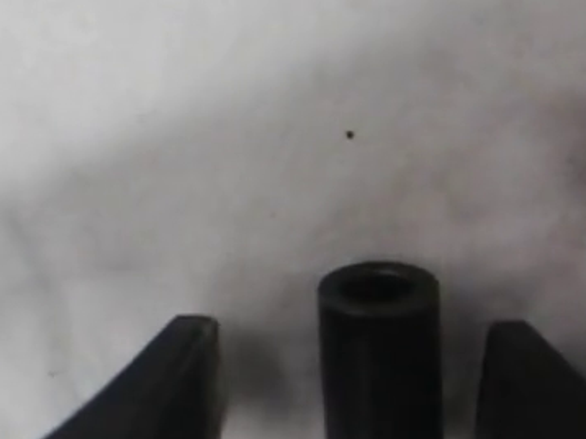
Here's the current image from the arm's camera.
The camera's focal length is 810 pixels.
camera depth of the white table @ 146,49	12.1 cm
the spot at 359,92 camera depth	12.2 cm
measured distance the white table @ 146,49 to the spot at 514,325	6.7 cm
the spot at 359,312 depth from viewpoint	11.5 cm
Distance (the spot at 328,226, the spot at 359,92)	2.2 cm
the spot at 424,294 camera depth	11.8 cm
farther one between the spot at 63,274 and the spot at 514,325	The spot at 63,274
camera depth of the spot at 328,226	12.9 cm
